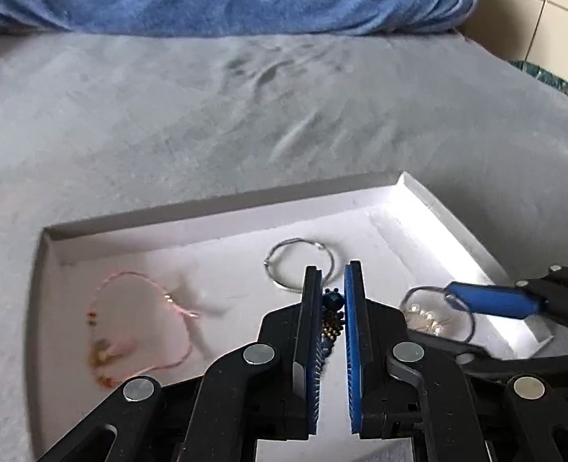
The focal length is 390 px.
Q1. does pixel [69, 413] sit further than 30 cm away from the lens
Return a boolean.
A1. False

Q2. depth from camera for pixel [221, 278]
A2. 26.6 cm

Q3. Pixel [292, 250] closer than 10 cm to the lens? Return a boolean.
A3. False

Q4. So how far away from us is pixel [185, 86] in this picture?
A4. 48.6 cm

